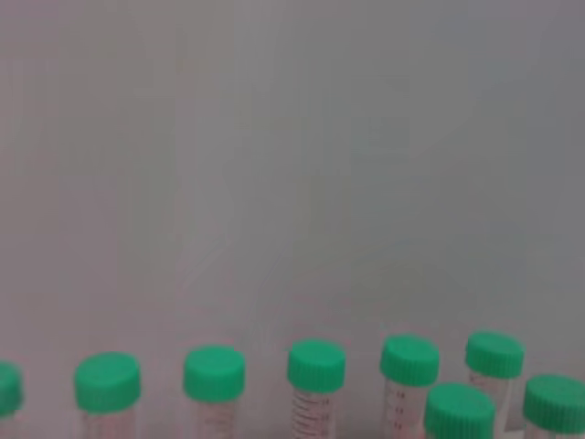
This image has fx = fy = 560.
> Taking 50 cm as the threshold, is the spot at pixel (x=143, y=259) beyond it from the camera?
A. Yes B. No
B. No
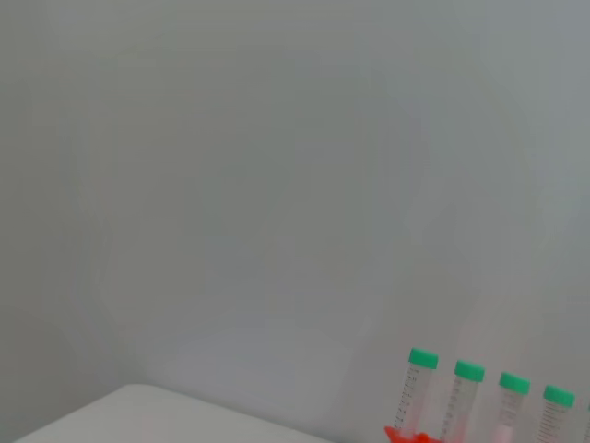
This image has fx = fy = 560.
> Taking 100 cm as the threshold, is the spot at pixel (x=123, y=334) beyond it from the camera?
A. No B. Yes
A. No
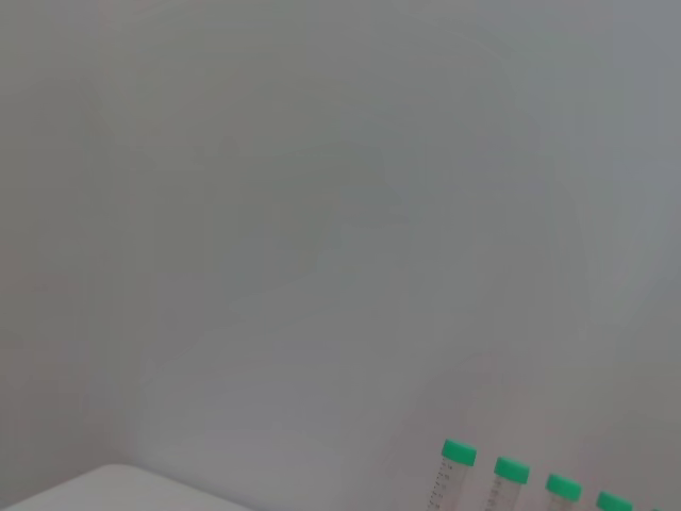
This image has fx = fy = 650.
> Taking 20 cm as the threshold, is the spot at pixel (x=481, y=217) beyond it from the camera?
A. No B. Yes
B. Yes
